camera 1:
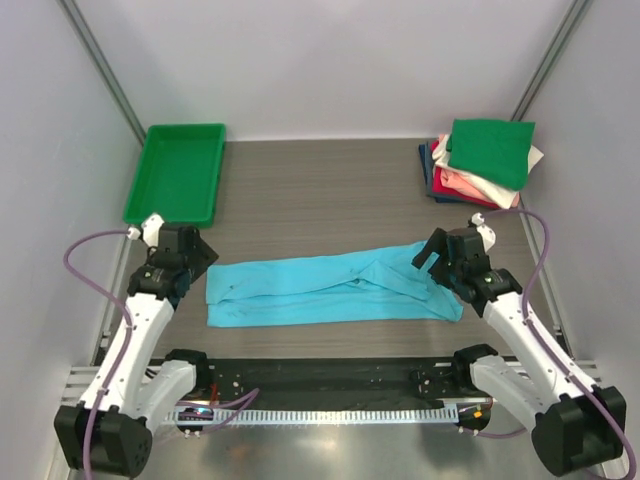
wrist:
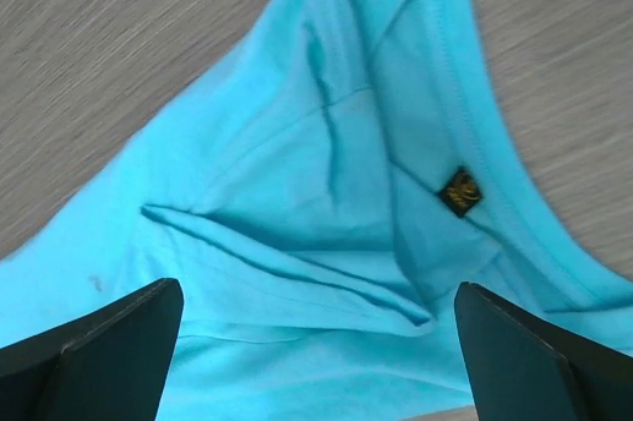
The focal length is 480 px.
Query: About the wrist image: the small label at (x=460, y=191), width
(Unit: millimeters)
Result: Approximately 16mm.
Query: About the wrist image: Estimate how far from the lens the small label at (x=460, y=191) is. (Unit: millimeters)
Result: Close to 213mm.
